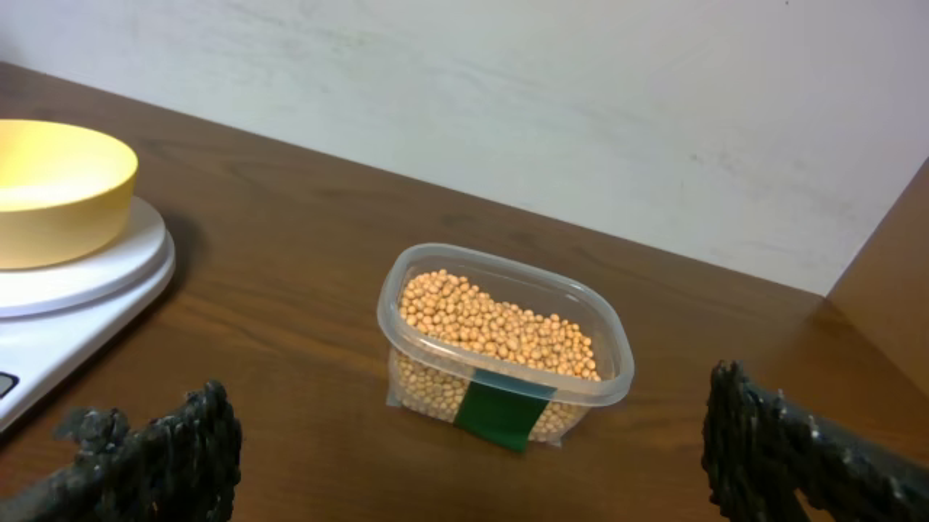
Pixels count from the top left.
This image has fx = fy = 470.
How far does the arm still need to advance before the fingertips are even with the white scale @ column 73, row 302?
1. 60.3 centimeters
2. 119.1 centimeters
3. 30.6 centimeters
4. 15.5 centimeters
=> 4
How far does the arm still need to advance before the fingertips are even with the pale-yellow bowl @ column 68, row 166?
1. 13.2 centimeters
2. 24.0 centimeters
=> 2
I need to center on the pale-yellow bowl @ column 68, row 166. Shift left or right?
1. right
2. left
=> 2
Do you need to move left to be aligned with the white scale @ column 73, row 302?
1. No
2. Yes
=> 2
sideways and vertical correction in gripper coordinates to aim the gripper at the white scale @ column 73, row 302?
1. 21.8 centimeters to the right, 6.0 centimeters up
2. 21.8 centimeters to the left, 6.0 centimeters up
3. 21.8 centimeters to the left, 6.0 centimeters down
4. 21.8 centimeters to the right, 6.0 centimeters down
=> 3
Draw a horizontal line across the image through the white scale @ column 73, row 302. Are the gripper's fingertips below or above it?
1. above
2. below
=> 2
